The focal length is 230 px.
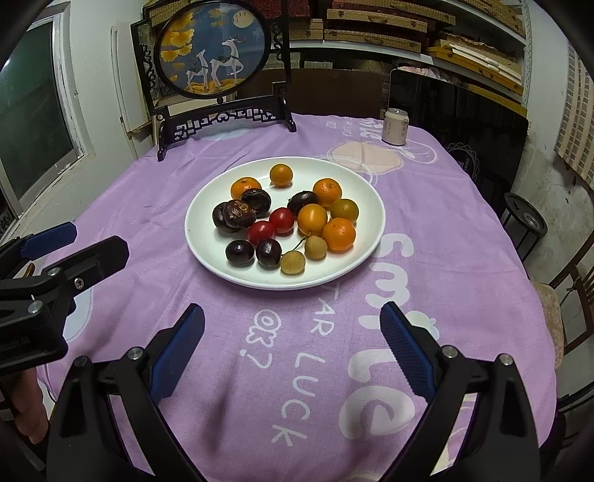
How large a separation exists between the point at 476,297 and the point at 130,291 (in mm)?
425

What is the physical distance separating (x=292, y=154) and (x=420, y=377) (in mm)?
463

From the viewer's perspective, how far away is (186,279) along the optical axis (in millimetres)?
246

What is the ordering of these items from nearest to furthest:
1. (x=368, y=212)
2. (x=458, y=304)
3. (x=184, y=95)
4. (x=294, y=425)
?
(x=294, y=425) < (x=458, y=304) < (x=368, y=212) < (x=184, y=95)

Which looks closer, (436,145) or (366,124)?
(436,145)

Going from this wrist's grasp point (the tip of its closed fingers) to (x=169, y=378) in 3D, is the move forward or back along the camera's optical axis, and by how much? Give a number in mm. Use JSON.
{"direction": "back", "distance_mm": 62}

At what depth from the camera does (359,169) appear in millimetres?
405

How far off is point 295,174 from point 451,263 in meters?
0.278

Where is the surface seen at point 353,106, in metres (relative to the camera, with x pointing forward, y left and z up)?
(1.061, -0.325, 0.739)

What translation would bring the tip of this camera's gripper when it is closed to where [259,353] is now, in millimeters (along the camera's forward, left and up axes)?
(60, 33, -65)

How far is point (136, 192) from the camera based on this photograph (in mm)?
394

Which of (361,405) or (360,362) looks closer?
(361,405)

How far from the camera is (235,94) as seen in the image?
1093 millimetres

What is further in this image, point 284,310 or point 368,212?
point 368,212

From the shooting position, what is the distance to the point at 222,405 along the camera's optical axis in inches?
5.95

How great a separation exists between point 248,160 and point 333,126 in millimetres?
310

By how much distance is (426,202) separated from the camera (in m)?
0.329

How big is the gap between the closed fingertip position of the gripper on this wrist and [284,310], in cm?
9.7

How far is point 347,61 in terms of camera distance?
0.955 metres

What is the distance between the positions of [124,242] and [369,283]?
0.225 m

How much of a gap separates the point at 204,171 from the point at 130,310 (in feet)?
1.032

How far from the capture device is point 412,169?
402 mm

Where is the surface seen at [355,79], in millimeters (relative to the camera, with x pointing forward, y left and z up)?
(960, -326, 865)

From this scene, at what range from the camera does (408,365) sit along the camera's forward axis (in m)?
0.077

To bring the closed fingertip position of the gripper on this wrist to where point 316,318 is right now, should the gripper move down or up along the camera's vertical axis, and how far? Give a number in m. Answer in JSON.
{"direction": "down", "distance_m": 0.038}

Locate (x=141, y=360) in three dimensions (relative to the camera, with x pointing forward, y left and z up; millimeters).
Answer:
(61, 56, -43)

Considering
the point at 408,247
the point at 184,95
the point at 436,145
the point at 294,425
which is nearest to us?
the point at 294,425
